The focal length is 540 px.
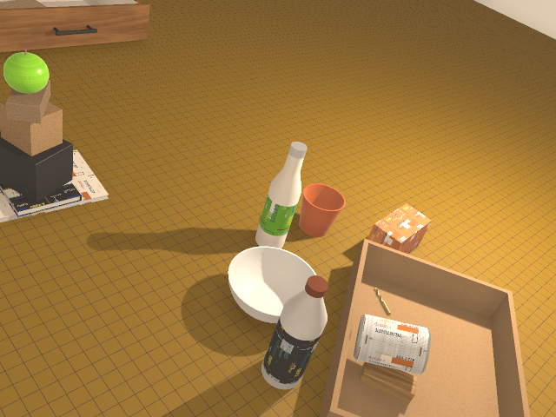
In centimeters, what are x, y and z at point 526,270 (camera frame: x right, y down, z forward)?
(56.8, 14.2, 124.2)

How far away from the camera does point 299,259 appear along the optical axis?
994mm

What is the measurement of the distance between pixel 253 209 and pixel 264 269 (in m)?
0.201

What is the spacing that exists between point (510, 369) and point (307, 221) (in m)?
0.464

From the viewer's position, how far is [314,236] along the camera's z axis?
115.1cm

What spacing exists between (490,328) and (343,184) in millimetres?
477

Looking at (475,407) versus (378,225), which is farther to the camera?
(378,225)

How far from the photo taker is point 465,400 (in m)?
0.906

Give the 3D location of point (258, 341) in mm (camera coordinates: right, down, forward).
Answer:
(-32, 221, 901)

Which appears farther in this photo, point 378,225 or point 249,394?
point 378,225

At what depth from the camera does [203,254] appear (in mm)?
1030

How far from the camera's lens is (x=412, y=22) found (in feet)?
8.494

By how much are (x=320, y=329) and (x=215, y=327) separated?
0.217 m

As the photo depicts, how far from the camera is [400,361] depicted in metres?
0.839

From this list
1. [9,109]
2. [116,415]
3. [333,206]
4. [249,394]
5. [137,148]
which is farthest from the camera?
[137,148]

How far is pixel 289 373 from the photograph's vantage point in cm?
81.6

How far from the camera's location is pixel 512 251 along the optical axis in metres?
1.288
